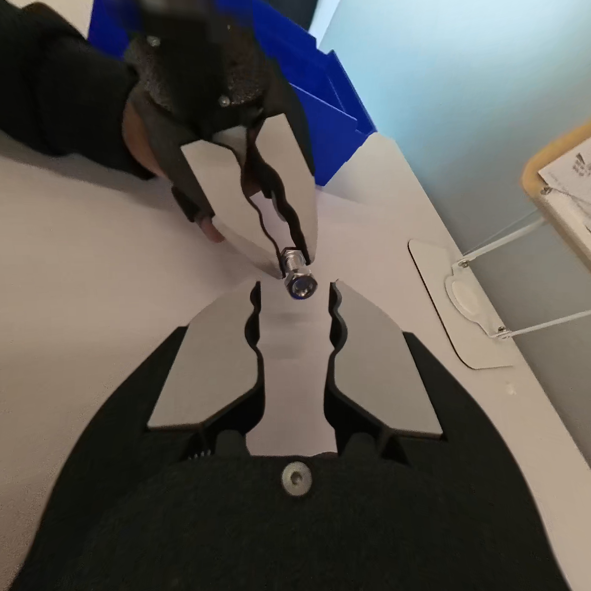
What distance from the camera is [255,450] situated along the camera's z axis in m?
0.177

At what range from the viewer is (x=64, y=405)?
14.2 centimetres

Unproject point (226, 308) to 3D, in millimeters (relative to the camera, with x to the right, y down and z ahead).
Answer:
(-27, 5, 100)

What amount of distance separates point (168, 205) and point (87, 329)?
132mm

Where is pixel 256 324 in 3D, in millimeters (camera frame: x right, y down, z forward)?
(-16, 12, 106)

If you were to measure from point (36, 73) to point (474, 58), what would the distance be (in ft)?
2.456

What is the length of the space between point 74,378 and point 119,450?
13.2cm

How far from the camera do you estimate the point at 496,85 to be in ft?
1.672

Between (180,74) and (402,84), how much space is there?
2.607 feet

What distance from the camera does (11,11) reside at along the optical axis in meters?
0.167

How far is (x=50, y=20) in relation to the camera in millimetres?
174

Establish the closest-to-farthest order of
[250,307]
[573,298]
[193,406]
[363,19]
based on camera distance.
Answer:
[193,406] < [250,307] < [573,298] < [363,19]

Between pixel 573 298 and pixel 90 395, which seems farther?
pixel 573 298

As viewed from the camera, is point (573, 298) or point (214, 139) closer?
point (214, 139)

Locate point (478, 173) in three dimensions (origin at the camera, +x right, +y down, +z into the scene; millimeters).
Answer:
(374, -249, 531)

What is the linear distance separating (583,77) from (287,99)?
565 millimetres

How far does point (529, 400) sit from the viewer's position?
0.379 metres

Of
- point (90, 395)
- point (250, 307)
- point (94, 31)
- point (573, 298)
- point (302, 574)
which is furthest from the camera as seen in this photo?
point (573, 298)

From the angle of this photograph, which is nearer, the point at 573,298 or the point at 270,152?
the point at 270,152

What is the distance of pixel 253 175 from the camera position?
0.638 ft

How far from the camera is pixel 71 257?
0.591 ft

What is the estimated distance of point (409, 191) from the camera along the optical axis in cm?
55.5

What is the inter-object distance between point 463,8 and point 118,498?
3.053 ft
